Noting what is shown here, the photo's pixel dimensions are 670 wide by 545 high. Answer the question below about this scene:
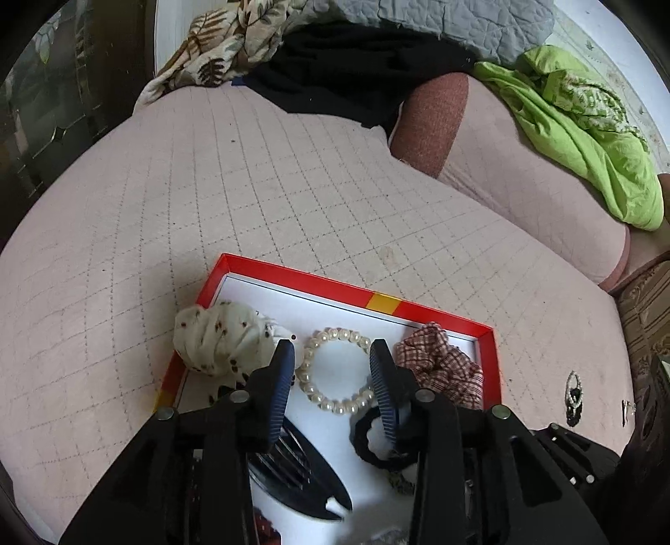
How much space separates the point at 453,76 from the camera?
34.2cm

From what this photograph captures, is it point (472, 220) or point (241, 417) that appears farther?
point (472, 220)

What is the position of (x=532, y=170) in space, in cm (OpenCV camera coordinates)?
(38.6, -21.5, 35.7)

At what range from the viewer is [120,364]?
0.15m

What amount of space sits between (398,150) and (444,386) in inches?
16.70

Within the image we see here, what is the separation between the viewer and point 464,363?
0.18 meters

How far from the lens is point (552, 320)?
11.70 inches

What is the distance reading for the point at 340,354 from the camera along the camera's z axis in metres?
0.20

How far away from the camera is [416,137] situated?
15.77 inches

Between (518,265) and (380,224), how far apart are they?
249 mm

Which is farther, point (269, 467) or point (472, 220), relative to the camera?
point (472, 220)

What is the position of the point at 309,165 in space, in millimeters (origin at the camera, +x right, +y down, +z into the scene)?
(-33, -156, 322)

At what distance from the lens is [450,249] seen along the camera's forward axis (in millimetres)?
309

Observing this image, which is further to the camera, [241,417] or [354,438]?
[354,438]

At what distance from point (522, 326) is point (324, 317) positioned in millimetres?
268

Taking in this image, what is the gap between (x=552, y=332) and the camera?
28.4cm

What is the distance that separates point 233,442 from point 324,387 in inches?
5.11
